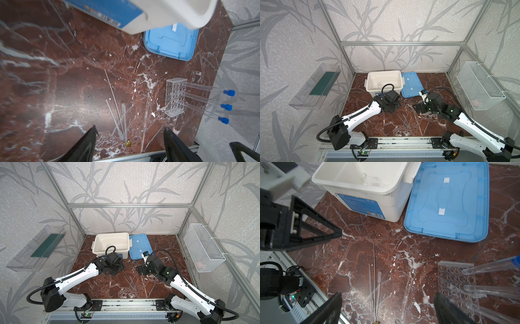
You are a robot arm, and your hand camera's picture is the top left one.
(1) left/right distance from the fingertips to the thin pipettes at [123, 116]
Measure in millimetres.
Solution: left: 16
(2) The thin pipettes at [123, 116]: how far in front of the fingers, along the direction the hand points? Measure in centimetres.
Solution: 15.2
